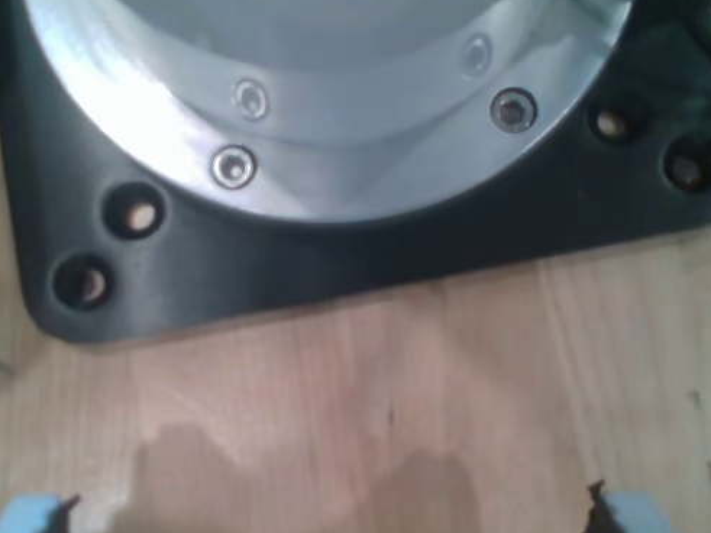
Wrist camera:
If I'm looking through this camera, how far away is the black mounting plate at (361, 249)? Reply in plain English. Relative to the camera, the black mounting plate at (361, 249) sits at a depth of 16.5 centimeters.
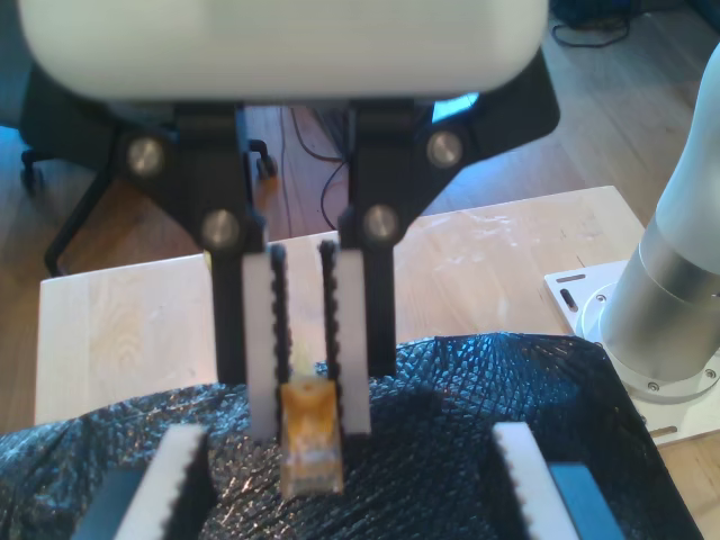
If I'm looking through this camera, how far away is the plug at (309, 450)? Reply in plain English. Relative to the camera, the plug at (309, 450) sits at a depth of 12.3 centimeters.
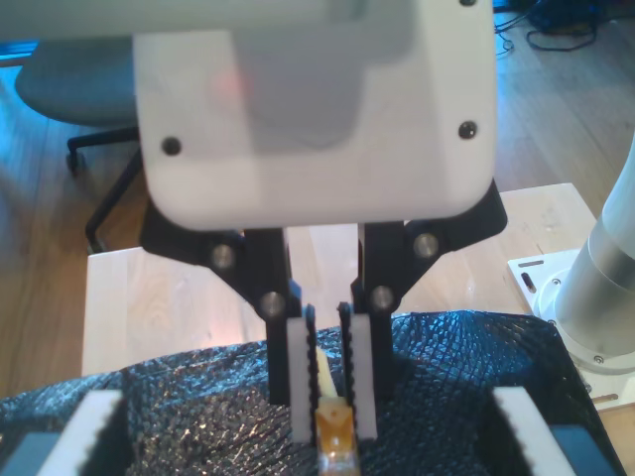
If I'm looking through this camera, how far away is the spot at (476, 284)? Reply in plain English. Relative to the camera, the spot at (476, 284) sits at a depth of 67.4 centimeters.
